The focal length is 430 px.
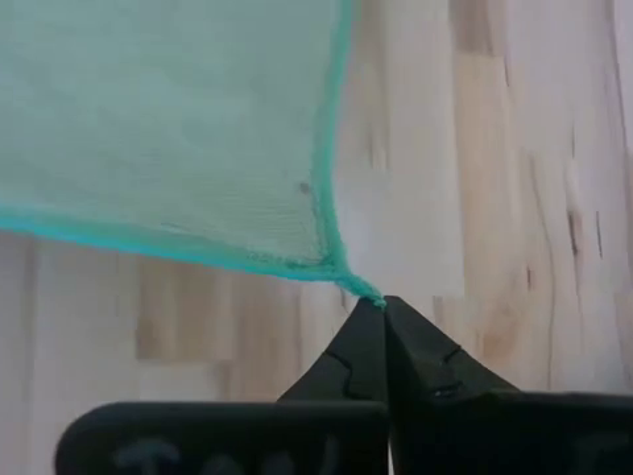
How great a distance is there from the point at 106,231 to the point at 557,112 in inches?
10.89

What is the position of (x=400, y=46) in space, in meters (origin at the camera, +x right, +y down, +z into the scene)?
(0.050, -0.113, 0.253)

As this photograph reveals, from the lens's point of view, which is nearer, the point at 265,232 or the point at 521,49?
the point at 265,232

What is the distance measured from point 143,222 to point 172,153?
0.04 m

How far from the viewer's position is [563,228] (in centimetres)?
26.4

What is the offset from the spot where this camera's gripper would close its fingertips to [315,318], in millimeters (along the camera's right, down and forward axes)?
(-15, 23, 115)

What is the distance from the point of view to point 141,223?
21.0 cm

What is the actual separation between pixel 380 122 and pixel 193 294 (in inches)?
5.47

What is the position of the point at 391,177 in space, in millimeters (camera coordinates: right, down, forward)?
(42, -34, 242)

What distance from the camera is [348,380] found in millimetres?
64

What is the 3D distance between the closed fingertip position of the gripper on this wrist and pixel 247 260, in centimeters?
12.1

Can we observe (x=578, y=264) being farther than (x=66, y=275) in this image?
Yes

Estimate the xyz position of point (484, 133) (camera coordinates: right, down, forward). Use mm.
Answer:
(103, -63, 259)

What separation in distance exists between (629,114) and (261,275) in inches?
10.77

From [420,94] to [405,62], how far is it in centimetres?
2.1

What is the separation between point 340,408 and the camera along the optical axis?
0.04m

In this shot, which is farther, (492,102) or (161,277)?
(492,102)

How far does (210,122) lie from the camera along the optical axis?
22.1 cm

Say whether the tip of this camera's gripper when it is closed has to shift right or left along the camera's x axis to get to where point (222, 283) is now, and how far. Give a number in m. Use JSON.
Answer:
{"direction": "left", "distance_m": 0.061}

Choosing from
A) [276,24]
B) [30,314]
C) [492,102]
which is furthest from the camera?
[492,102]

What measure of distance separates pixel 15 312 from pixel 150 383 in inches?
2.66

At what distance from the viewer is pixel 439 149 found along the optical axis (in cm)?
25.1

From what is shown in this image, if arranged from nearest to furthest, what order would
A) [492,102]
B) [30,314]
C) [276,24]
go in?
1. [30,314]
2. [276,24]
3. [492,102]

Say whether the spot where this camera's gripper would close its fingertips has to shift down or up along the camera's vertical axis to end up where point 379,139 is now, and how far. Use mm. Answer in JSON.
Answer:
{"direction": "up", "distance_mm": 75}

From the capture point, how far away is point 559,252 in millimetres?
261

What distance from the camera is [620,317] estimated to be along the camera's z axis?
26.6 cm

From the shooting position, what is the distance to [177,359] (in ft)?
0.68
